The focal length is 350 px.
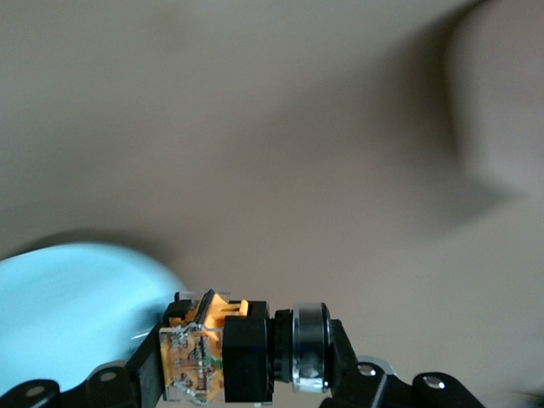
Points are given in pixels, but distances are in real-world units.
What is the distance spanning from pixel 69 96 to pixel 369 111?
25.7 centimetres

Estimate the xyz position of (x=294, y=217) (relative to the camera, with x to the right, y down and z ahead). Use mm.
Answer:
(23, 14, 356)

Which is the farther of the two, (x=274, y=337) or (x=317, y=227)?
(x=317, y=227)

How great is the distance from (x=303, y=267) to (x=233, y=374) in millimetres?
263

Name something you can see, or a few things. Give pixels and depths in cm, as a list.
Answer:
- switch (197, 352): 12.9 cm
- blue plate (63, 316): 30.8 cm

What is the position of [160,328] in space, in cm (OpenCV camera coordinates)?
(-4.3, 4.8, 13.3)

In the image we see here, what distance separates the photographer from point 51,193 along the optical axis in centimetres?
26.9

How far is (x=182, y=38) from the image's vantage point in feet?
0.850

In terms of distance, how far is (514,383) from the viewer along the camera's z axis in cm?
68.9

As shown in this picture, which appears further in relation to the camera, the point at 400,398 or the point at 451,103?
the point at 451,103

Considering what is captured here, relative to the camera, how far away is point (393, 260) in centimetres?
43.0

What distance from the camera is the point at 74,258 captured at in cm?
29.1

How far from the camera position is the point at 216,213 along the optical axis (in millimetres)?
324

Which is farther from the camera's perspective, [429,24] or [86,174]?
[429,24]

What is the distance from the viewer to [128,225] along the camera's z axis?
0.985 feet

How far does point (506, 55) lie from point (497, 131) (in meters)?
0.083

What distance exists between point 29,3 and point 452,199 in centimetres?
44.6

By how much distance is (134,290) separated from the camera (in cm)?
32.1
